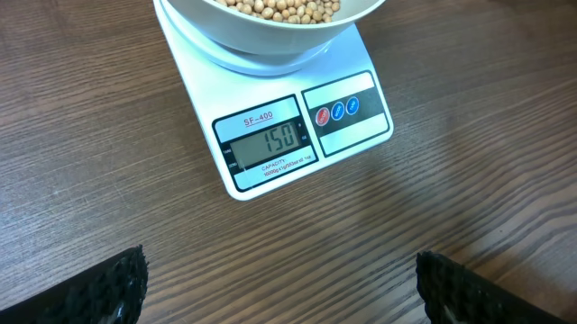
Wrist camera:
the bowl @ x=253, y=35 from fingertips, gripper axes: Left: 1.8cm; up: 6.5cm; forward: 9.5cm.
tool tip to the scale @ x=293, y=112 along axis: 14.8cm.
the grey display L-R distance from jaws: Left: 1.3cm.
jaw tips to the grey display forward along the gripper's pointing direction: 13.2cm.
sideways alignment to the scale: Right: 0.3cm.
